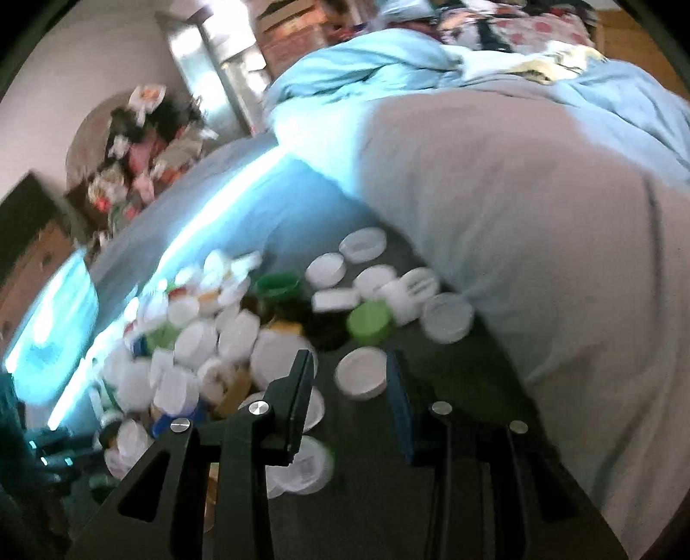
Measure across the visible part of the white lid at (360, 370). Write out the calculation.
True size ~ 3.3 cm
Endpoints: (359, 400), (361, 347)
Size in pixels = sqrt((361 - 359)**2 + (400 - 347)**2) = 53 px
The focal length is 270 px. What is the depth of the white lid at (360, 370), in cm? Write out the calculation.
Distance = focal length * true size / size in pixels = 270 * 3.3 / 53 = 16.8 cm
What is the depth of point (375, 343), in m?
0.179
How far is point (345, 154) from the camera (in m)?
0.290
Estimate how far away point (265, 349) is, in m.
0.171
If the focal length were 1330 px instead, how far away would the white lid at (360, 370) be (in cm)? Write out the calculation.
Distance = focal length * true size / size in pixels = 1330 * 3.3 / 53 = 82.8 cm
